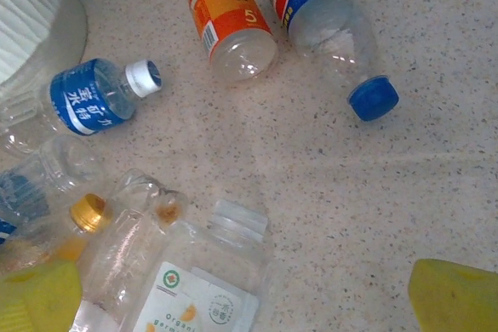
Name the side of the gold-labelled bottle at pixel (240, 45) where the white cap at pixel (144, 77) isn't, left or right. right
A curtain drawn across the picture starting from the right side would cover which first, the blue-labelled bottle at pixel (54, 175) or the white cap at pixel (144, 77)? the white cap
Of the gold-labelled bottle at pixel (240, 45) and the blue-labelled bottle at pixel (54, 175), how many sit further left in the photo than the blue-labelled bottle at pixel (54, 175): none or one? none
